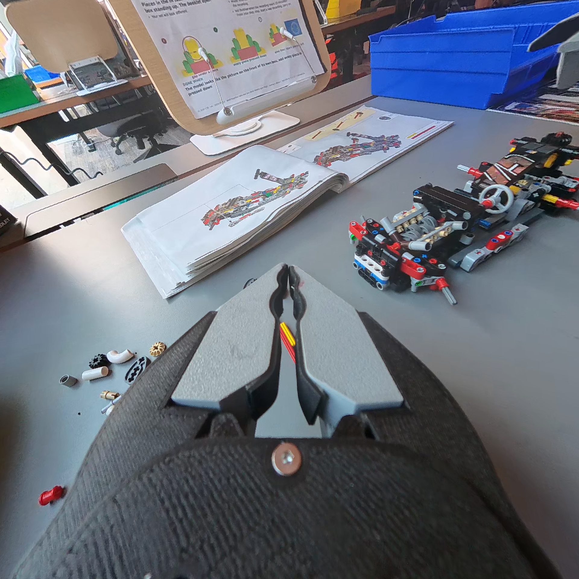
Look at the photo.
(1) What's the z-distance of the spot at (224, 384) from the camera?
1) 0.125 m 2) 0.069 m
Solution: 2
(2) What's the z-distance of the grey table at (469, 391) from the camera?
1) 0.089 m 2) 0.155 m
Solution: 2
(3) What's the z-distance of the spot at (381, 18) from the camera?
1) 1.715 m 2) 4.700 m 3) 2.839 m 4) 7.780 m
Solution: 1
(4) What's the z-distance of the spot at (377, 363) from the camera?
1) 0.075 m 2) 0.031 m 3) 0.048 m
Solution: 1
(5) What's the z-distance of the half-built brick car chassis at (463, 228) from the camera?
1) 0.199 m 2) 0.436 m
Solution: 1
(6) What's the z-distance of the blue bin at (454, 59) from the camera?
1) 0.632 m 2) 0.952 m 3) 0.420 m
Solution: 3
